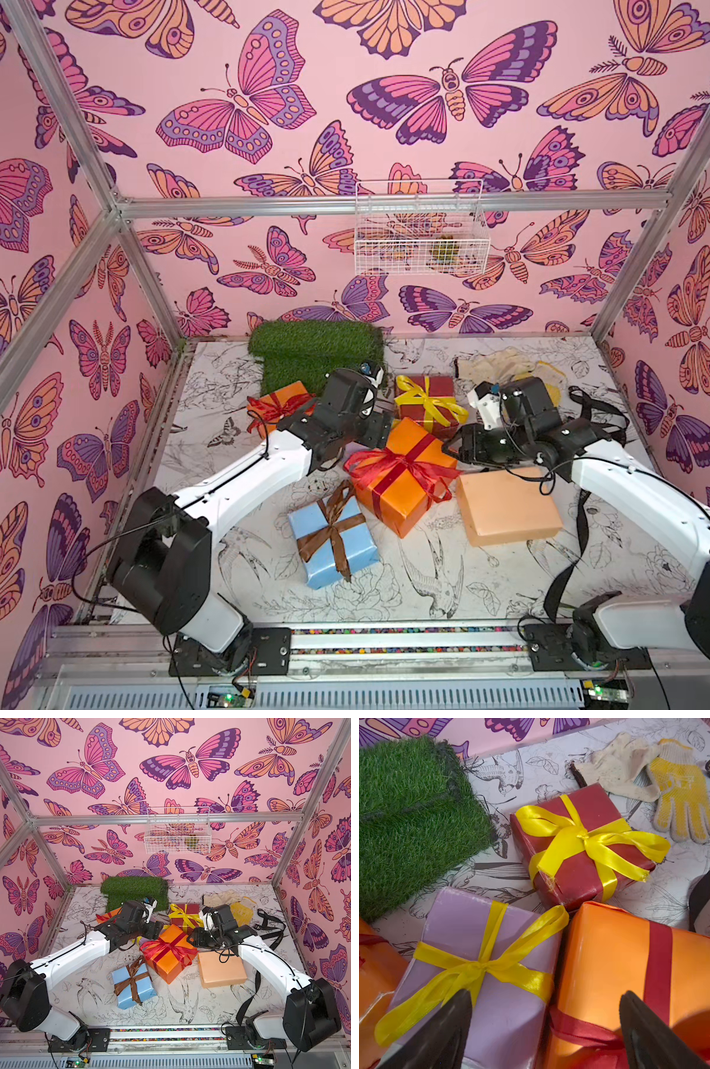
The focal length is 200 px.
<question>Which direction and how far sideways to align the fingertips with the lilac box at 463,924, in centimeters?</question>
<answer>8.0 cm left</answer>
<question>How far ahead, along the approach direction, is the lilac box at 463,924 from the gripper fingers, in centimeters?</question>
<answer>Approx. 9.4 cm</answer>
